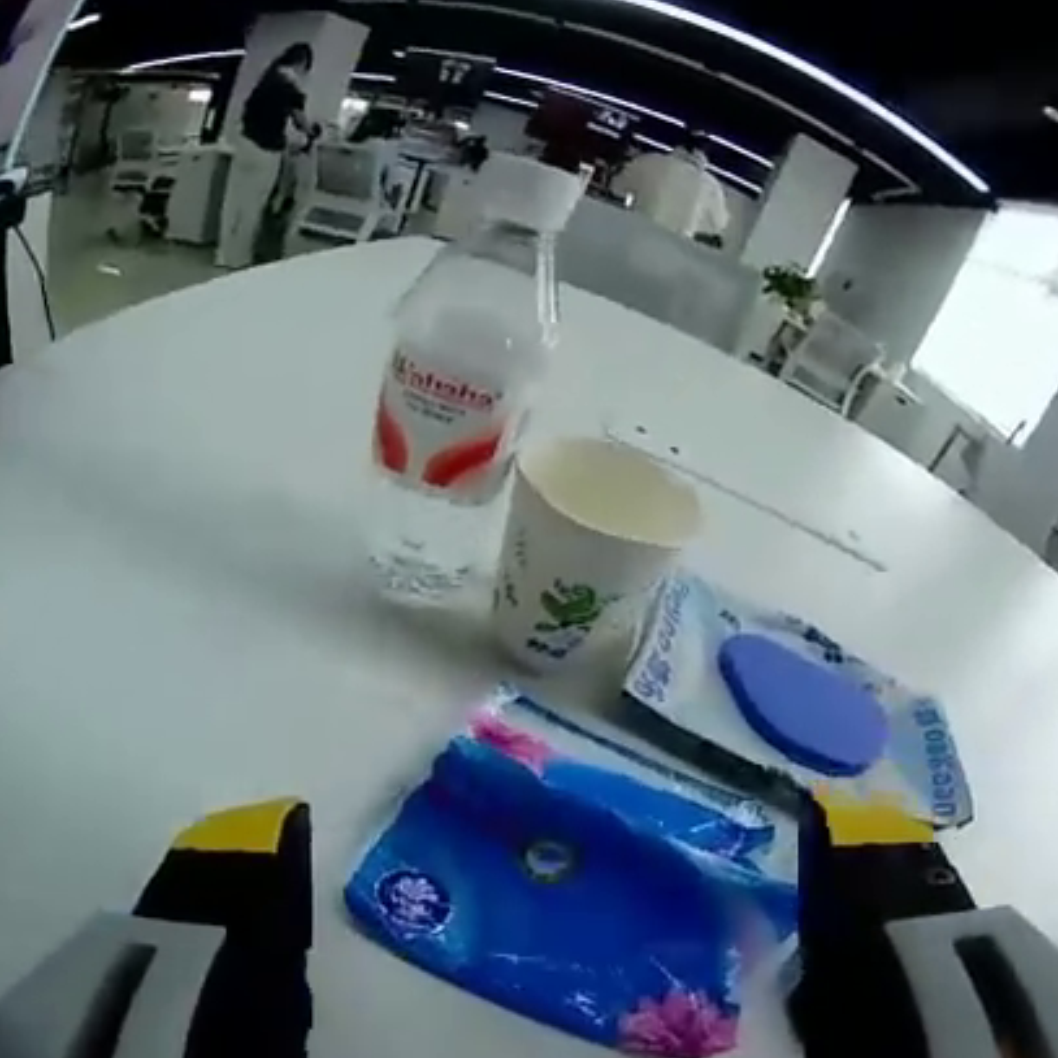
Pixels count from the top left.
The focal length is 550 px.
Jaw opening for the paper cup? [mm] Tell me briefly.
=> The paper cup measures 59mm across.
Which is at less depth: the blue disc or the paper cup? Answer in a sentence.
=> Out of the blue disc and the paper cup, closest to the camera is the paper cup.
I'm trying to figure out if the white table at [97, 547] or the blue tissue pack is closer to the camera. Which? Answer in a sentence.
=> Of the two, the white table and the blue tissue pack, the one nearest the camera is the blue tissue pack.
Before I go further, how long is the paper cup? [mm] Answer in a sentence.
=> The estimate for the length of the paper cup is 90mm.
